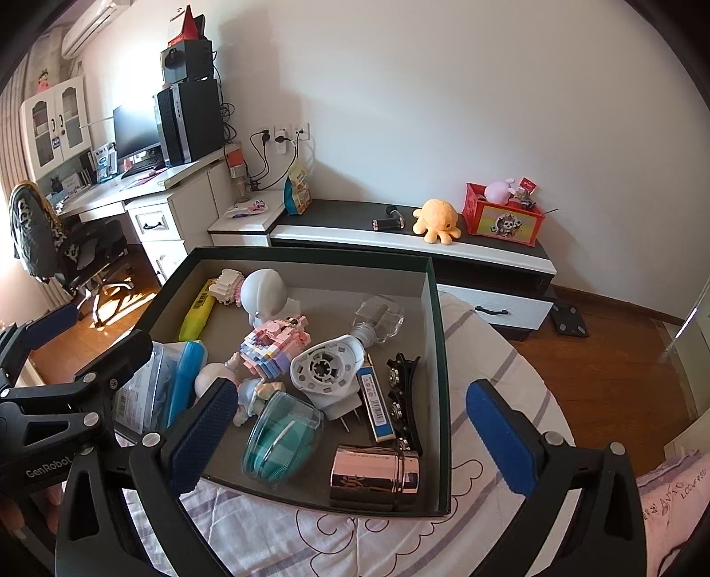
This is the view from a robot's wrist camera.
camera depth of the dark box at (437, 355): 19 cm
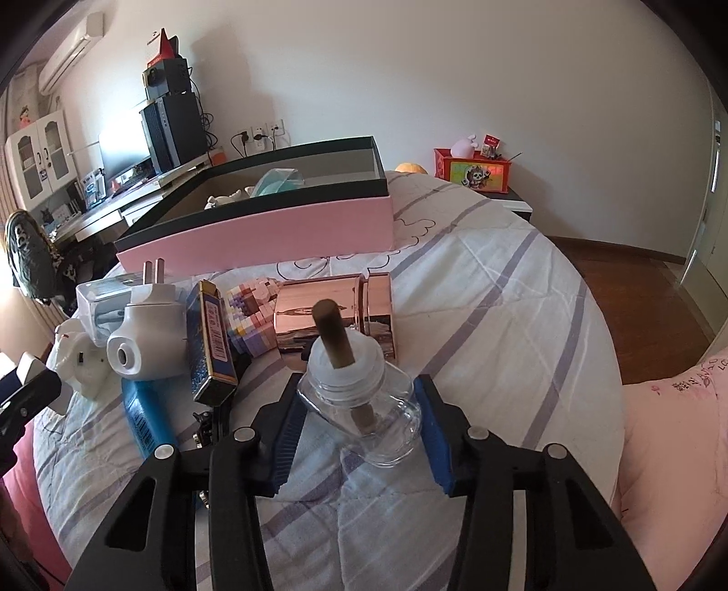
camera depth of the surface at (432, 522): 8 cm
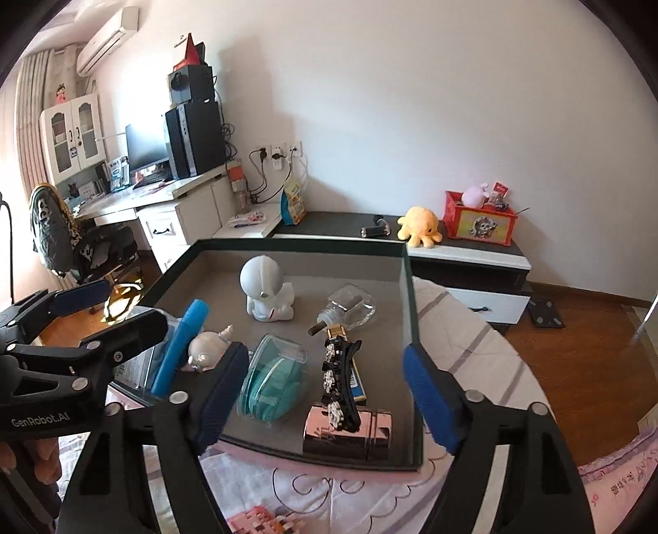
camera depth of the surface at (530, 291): 87 cm
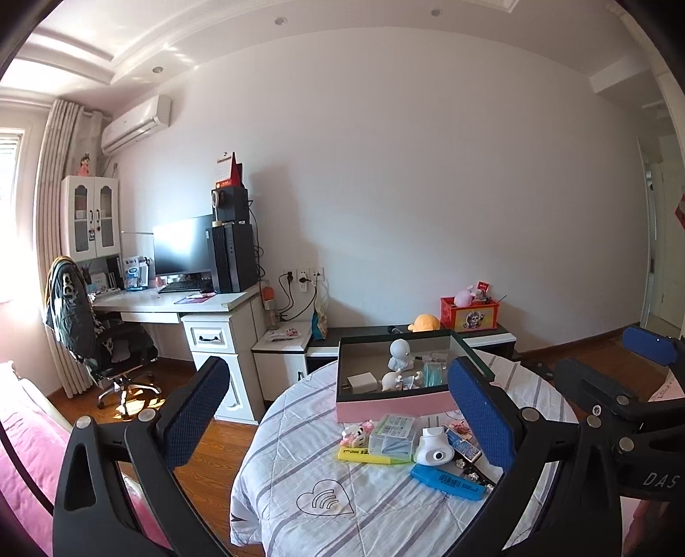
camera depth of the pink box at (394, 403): 38 cm
